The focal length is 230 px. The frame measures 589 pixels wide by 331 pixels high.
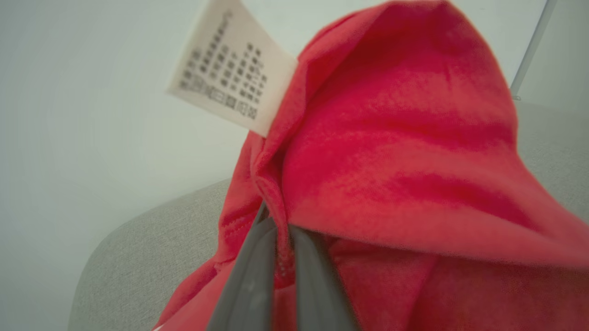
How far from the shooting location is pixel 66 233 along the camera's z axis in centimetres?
32.8

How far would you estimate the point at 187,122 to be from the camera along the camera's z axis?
32.4 centimetres

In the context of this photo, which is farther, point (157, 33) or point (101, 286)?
point (157, 33)

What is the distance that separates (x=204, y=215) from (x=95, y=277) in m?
0.103

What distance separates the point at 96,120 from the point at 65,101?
35mm

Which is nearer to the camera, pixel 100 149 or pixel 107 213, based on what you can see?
pixel 100 149

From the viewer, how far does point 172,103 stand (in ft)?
0.992

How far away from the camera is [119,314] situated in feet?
0.510

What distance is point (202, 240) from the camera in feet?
0.647

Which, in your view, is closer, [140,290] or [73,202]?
[140,290]

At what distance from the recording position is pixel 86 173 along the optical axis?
0.978 ft

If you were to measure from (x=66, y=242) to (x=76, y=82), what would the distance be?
0.823 feet

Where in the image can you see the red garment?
[395,160]

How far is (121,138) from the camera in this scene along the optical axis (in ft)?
0.971

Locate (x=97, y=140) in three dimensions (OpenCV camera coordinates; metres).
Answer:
(-0.255, -0.055, 0.284)

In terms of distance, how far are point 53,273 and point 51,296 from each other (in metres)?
0.064

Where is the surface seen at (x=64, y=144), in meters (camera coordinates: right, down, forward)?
(-0.286, -0.048, 0.268)

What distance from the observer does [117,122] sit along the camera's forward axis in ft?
0.931
